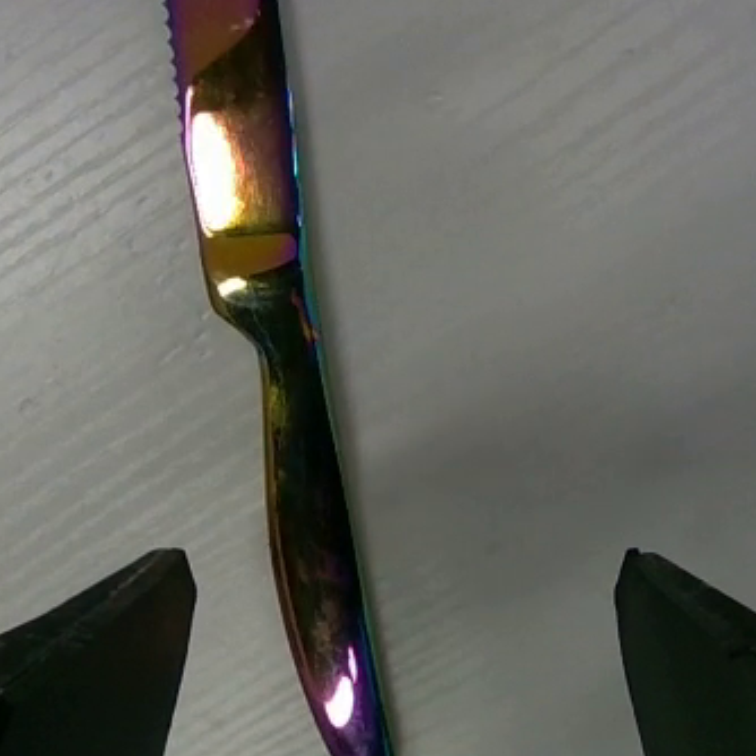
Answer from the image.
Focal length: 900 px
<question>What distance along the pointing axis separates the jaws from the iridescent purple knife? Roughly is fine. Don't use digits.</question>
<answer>Six centimetres.</answer>
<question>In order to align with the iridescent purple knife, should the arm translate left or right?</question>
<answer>Left.</answer>
